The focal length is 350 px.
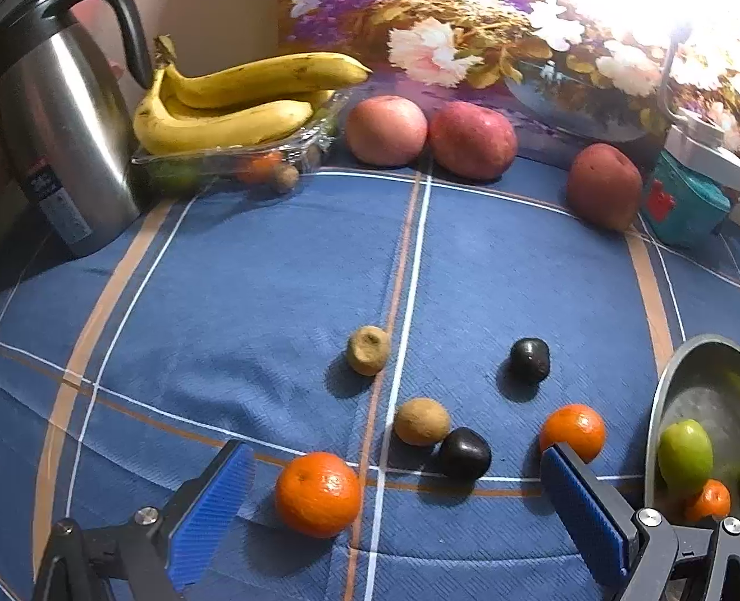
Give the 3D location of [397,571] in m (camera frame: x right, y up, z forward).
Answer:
(0.011, -0.130, 0.128)

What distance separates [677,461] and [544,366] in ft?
0.364

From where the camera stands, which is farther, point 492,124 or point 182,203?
point 182,203

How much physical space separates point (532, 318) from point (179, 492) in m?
0.214

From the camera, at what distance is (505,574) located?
123mm

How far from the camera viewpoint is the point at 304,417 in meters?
0.175

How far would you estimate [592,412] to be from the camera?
0.472ft

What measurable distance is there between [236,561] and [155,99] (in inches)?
14.31

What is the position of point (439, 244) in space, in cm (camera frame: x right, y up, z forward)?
(4.9, 4.1, 24.3)

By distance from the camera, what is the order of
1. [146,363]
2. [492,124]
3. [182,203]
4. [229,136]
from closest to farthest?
[146,363] < [229,136] < [492,124] < [182,203]

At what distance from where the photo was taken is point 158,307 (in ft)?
0.707

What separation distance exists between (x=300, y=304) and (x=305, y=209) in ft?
0.299

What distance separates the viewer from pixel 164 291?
223 millimetres

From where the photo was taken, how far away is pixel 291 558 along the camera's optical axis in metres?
0.131

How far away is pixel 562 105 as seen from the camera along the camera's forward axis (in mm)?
271

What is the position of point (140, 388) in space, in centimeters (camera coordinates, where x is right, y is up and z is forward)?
(-14.9, -5.1, 18.1)

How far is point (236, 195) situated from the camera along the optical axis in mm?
279

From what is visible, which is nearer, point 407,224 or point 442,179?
point 407,224

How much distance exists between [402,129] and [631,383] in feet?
0.865

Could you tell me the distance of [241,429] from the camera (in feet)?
0.557

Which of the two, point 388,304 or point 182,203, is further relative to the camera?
point 182,203

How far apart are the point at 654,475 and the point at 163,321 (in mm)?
346

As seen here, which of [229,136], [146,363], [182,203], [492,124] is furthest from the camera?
[182,203]
